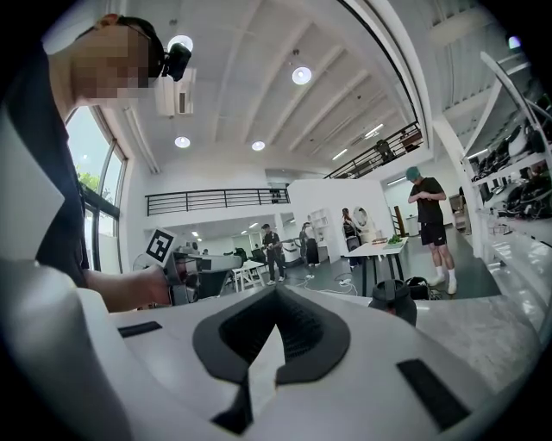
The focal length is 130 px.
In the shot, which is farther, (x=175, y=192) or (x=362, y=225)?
(x=175, y=192)

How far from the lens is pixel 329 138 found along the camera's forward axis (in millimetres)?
5985

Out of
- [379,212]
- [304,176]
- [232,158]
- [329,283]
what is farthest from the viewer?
[304,176]

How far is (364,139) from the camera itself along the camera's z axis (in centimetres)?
572.1

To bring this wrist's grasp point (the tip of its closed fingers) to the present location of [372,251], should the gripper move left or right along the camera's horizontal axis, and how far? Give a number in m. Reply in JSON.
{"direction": "right", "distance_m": 1.111}

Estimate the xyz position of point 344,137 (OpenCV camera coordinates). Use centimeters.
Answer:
(370.5, -475.3, 594.8)

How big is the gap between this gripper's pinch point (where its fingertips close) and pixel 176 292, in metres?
0.205

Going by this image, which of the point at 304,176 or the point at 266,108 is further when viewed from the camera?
the point at 304,176

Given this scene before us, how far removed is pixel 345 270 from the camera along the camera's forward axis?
2832 millimetres

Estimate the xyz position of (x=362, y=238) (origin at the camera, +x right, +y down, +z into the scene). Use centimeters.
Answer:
(234.7, 41.5, 319.9)

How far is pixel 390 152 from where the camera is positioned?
3421 millimetres

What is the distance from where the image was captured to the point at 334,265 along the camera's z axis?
136.97 inches

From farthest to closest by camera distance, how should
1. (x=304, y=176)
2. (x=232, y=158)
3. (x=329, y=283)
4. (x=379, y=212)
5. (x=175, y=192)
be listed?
(x=304, y=176), (x=232, y=158), (x=175, y=192), (x=379, y=212), (x=329, y=283)

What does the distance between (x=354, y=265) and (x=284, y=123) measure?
6.259 metres

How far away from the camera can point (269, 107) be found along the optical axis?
413.6cm

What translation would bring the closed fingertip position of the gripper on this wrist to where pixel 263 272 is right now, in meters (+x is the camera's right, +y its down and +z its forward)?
(-0.523, 1.826, 4.621)

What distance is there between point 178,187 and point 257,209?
3200 mm

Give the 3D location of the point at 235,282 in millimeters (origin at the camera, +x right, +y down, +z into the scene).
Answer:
(-1283, 1812, 3625)

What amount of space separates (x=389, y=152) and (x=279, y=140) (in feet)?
16.516

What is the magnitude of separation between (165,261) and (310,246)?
13.505ft

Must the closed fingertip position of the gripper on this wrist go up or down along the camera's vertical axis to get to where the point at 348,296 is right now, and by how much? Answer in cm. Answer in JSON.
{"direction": "down", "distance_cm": 35.4}

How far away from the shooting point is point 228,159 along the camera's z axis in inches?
205.39

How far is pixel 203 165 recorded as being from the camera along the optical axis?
184.62 inches

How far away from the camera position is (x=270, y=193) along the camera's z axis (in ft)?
19.376

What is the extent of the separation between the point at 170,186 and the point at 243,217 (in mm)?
3096

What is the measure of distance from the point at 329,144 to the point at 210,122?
20.233ft
